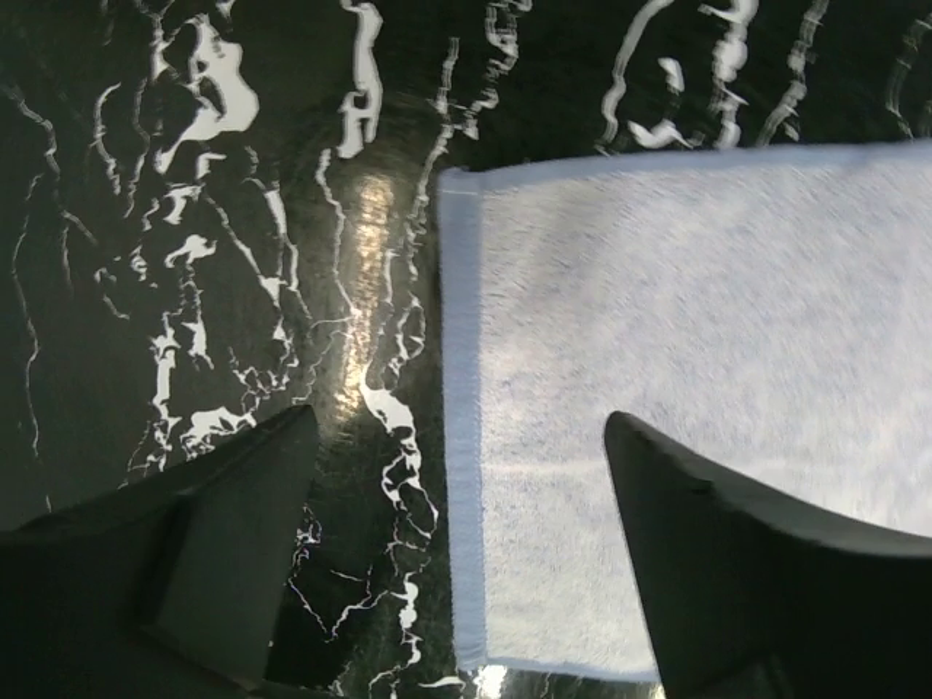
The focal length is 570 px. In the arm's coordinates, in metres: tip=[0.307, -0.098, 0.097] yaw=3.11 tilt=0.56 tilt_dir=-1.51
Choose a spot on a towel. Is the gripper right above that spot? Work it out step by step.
Towel: at (736, 297)
Where the gripper would land: (474, 336)
Offset right in the picture: about 0.102 m
Offset up in the picture: about 0.020 m
Picture right, in the arm's axes = (cos(yaw), sin(yaw)) = (cos(3.11), sin(3.11)) = (-1.000, 0.032)
Picture up, in the arm's axes = (-sin(yaw), cos(yaw)) = (-0.032, -1.000)
Move = offset right * picture right + offset up * picture up = 0.102 * (-1.000, 0.032) + 0.020 * (-0.032, -1.000) = (-0.103, -0.017) m
New position = tip + move = (0.307, -0.098) + (-0.103, -0.017) = (0.204, -0.115) m
Length of the move = sqrt((-0.103)^2 + (-0.017)^2) = 0.104 m
Lined up (within 0.02 m)? 0.104 >= 0.02, so no
